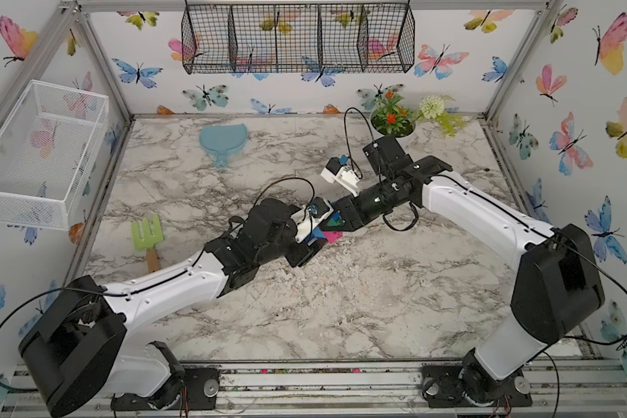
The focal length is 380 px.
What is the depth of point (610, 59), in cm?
80.5
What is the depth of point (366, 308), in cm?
85.5
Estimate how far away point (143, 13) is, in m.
1.004
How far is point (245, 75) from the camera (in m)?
1.158
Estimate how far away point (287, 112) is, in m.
1.278
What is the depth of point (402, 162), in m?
0.694
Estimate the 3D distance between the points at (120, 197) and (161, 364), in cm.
54.3
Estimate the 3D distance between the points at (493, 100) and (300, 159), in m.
0.645
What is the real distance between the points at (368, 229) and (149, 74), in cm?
78.1
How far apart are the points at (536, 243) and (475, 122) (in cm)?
83.6
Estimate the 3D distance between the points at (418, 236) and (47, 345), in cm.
80.5
